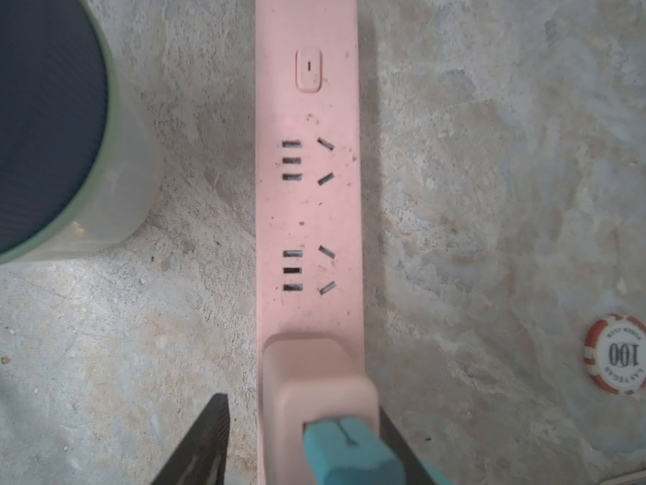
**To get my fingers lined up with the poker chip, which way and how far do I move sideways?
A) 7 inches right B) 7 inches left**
A

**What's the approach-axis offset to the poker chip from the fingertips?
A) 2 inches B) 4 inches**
A

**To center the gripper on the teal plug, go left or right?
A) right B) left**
A

